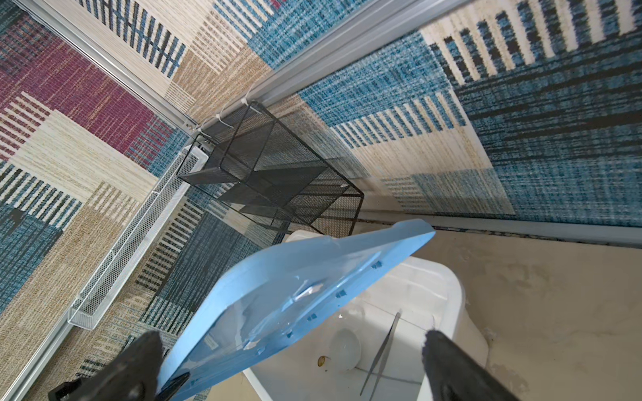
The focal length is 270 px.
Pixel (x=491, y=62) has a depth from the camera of 29 centimeters.
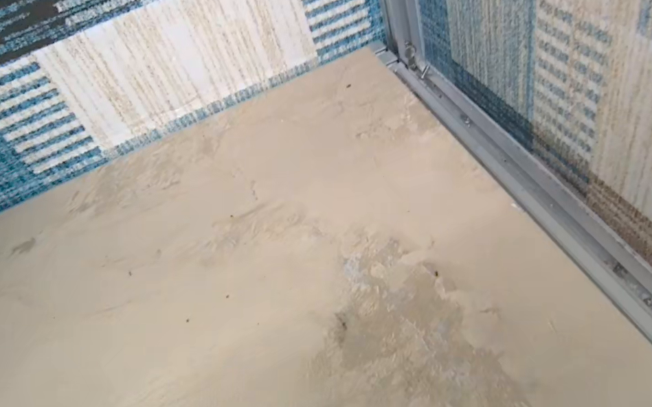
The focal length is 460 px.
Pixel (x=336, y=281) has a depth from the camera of 31 centimeters.
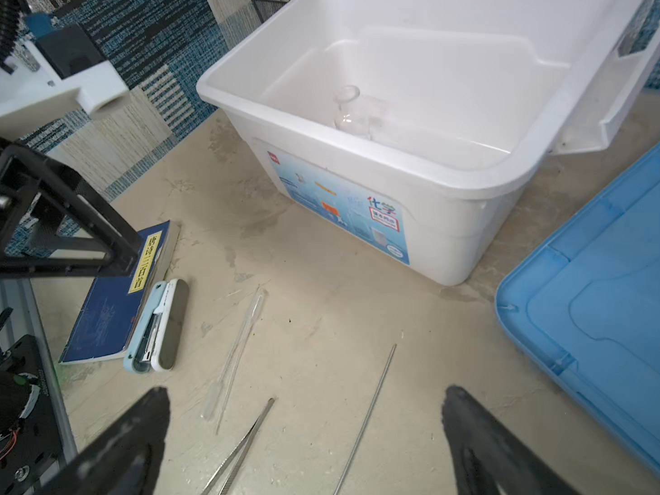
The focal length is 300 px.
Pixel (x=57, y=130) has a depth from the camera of 50 centimeters.
